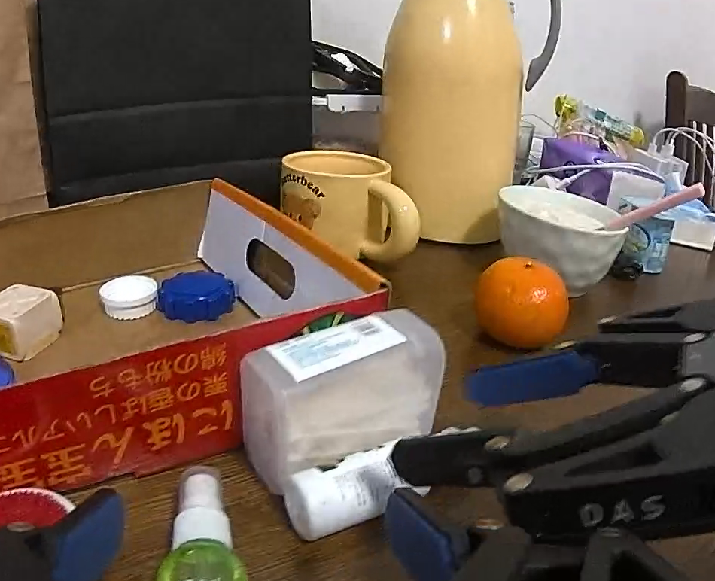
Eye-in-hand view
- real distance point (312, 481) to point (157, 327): 190 mm.
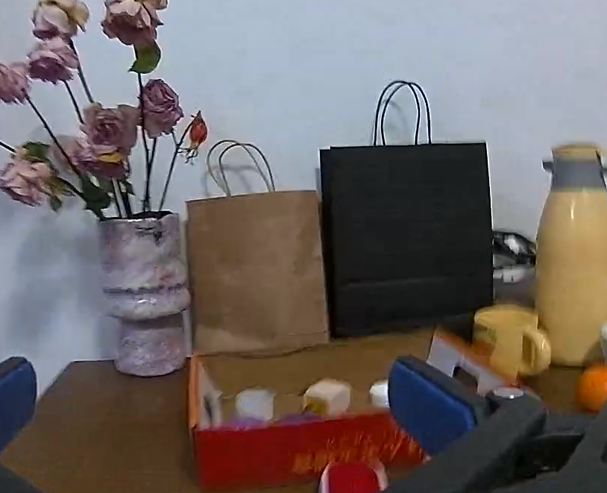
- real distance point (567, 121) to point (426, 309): 462 mm.
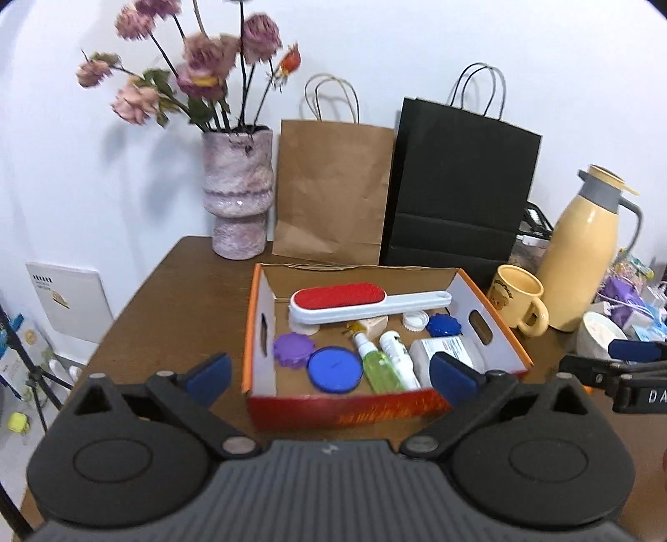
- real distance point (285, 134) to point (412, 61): 276 mm.
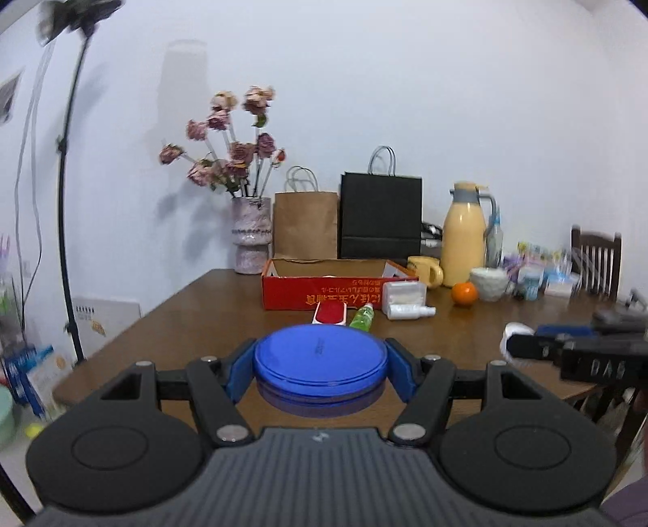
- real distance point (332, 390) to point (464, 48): 1350 mm.
